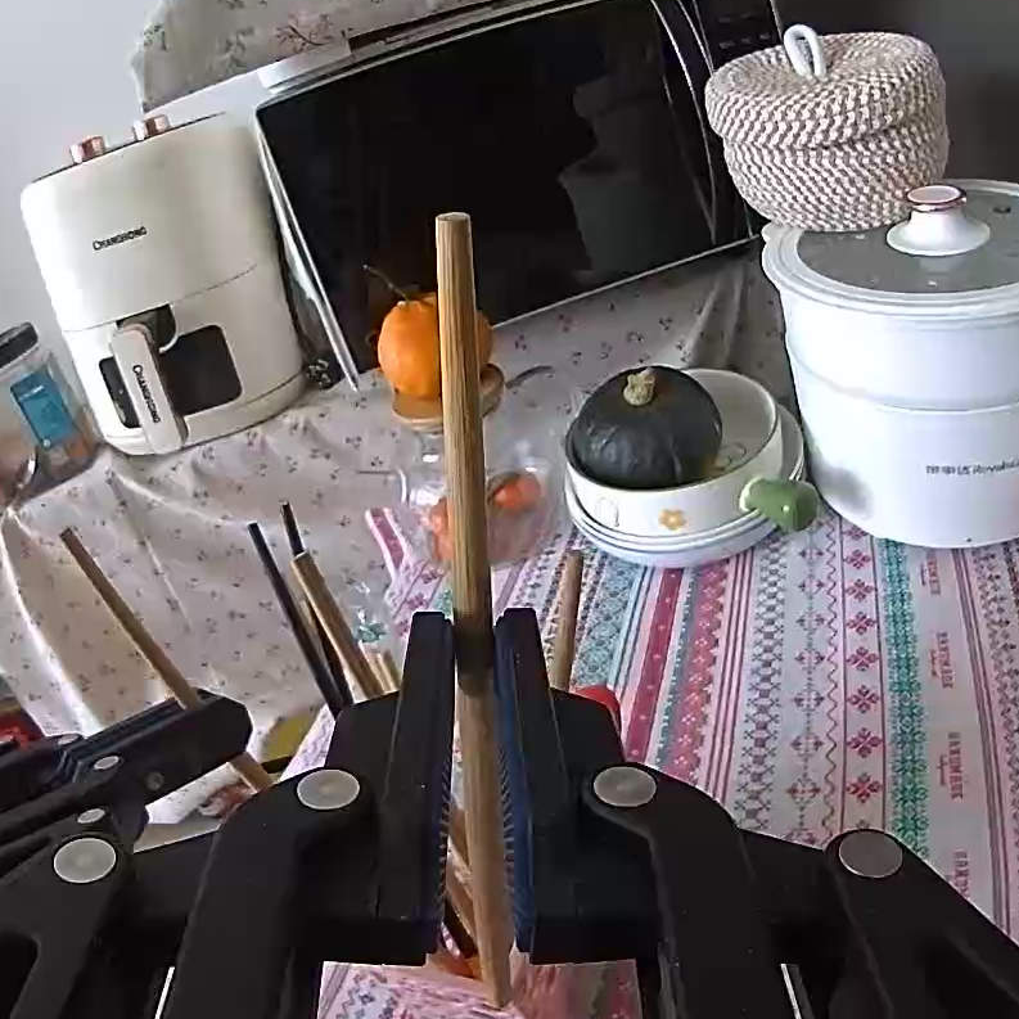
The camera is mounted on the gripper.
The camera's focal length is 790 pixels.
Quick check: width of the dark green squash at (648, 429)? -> It measures about 10.3 centimeters.
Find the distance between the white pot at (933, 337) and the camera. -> That's 36.0 centimeters.
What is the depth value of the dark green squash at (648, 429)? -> Close to 49.9 centimeters.
